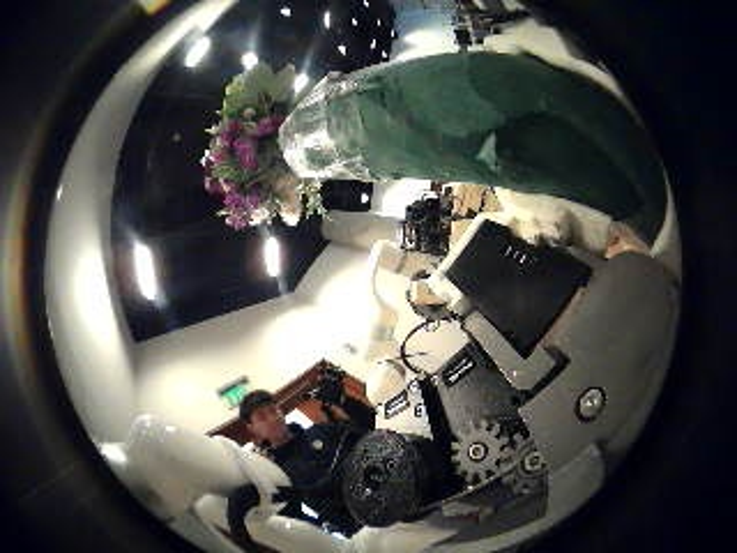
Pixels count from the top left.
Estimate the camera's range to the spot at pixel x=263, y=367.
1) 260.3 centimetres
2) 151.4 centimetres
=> 2
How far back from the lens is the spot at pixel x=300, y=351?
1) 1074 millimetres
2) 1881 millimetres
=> 2
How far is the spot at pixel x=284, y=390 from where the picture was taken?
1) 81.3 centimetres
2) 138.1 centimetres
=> 2
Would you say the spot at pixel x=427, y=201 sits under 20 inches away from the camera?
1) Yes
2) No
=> 1
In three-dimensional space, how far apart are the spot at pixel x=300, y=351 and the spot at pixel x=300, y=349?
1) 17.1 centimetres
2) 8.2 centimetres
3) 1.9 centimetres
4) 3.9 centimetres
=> 4
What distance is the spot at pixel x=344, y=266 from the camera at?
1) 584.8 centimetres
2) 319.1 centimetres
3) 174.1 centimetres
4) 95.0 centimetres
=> 2
